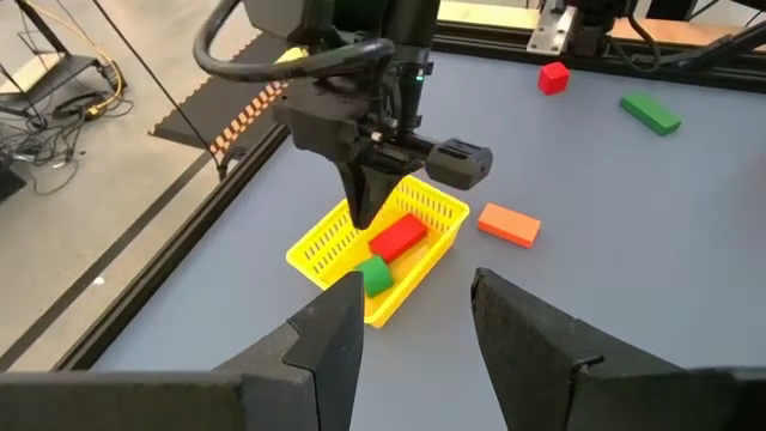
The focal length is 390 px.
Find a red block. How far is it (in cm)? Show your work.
Pixel: (405, 232)
Edge pixels: (376, 254), (420, 221)
Size in the image = sqrt((420 - 376)^2 + (254 - 221)^2) = 55 px
Physical size ≈ 6.1 cm
Depth = focal length * physical size / size in the image = 390 * 6.1 / 55 = 43.3 cm
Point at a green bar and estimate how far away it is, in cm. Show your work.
Pixel: (663, 121)
Edge pixels: (626, 95), (674, 129)
Size in the image = sqrt((674 - 626)^2 + (129 - 95)^2) = 59 px
Physical size ≈ 7.7 cm
Depth = focal length * physical size / size in the image = 390 * 7.7 / 59 = 50.9 cm
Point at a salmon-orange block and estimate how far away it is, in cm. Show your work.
Pixel: (506, 223)
Edge pixels: (481, 214), (536, 235)
Size in the image = sqrt((536 - 481)^2 + (235 - 214)^2) = 59 px
Physical size ≈ 6.2 cm
Depth = focal length * physical size / size in the image = 390 * 6.2 / 59 = 41.0 cm
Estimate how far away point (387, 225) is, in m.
0.451
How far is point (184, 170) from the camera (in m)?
1.920
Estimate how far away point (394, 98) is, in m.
0.259
